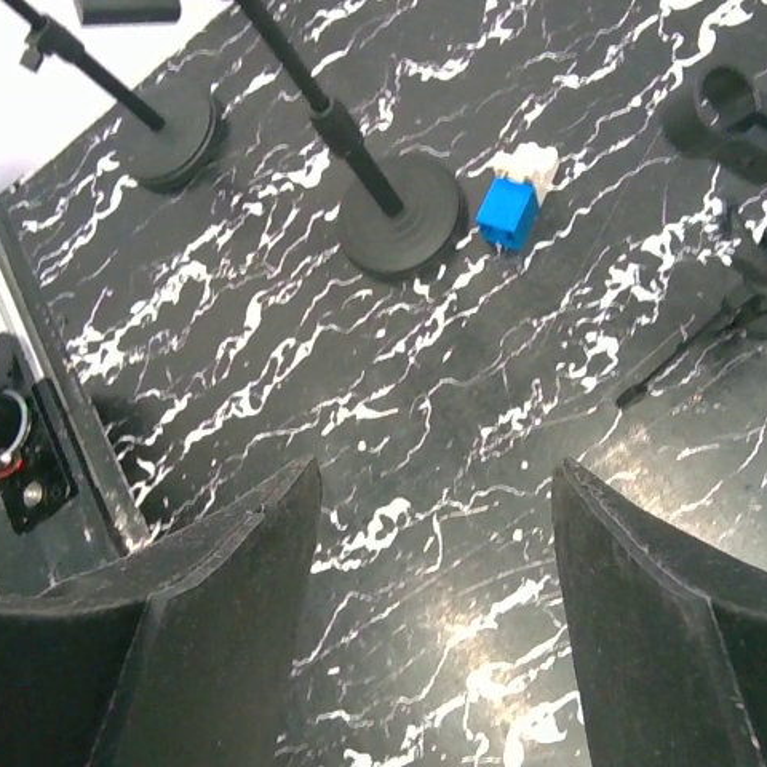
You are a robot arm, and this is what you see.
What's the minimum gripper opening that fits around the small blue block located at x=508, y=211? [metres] 0.040m
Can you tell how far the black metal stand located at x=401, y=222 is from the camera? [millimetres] 499mm
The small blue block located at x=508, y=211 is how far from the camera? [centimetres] 45.8cm
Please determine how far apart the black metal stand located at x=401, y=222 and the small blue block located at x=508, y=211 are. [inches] 3.6in
